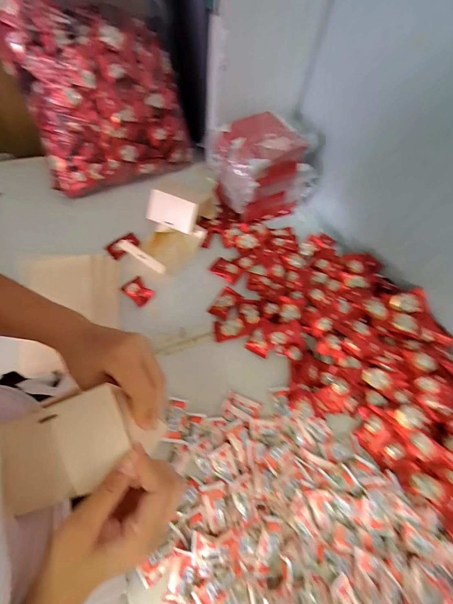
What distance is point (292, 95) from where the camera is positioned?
999 millimetres

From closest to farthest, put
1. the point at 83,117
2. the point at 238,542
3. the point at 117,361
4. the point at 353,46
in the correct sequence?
the point at 117,361 < the point at 238,542 < the point at 83,117 < the point at 353,46

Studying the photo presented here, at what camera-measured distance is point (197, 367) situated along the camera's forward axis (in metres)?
0.58

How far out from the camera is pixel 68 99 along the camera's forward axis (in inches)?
23.05

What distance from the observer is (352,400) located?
1.777 feet

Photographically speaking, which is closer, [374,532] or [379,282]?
[374,532]

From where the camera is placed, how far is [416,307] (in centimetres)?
58.5

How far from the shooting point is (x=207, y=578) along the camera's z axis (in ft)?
1.33

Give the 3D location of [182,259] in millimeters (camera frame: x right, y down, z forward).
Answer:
(-110, -105, 688)

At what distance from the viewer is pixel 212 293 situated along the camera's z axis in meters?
0.66

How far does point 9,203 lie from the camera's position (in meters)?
0.75

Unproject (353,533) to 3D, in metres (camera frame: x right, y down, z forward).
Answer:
(0.206, 0.375, 0.446)

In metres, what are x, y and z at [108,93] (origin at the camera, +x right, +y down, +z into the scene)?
(-0.257, -0.451, 0.597)

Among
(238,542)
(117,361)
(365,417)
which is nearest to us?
(117,361)

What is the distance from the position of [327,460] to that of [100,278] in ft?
2.02

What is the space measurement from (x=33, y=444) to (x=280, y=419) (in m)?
0.41

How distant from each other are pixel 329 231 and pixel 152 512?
790 millimetres

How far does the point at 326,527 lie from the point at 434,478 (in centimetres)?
21.7

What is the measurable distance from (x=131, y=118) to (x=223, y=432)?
719mm

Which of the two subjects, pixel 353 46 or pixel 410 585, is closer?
pixel 410 585

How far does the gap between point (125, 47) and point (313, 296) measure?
26.30 inches

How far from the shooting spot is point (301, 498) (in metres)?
0.45

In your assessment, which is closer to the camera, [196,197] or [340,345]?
[340,345]
